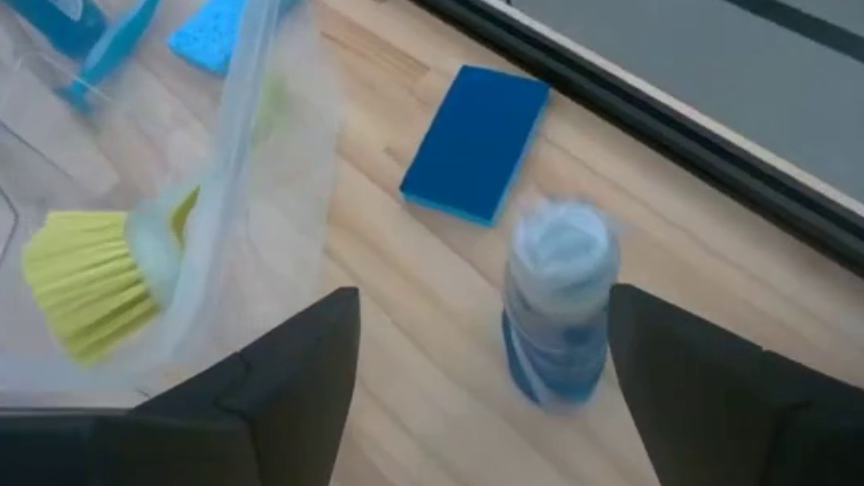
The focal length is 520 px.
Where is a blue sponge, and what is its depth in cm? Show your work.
Position in the image: (459, 177)
Edge pixels: (434, 123), (518, 161)
Size in pixels = sqrt((518 - 434)^2 + (161 - 123)^2) = 92 px
Real size ≈ 6.3 cm
Depth = focal length * real size / size in pixels = 520 * 6.3 / 92 = 35.6 cm
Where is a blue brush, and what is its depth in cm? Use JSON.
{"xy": [119, 39], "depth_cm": 42.7}
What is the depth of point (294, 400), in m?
0.069
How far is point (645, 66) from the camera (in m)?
1.324
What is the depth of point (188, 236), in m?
0.179
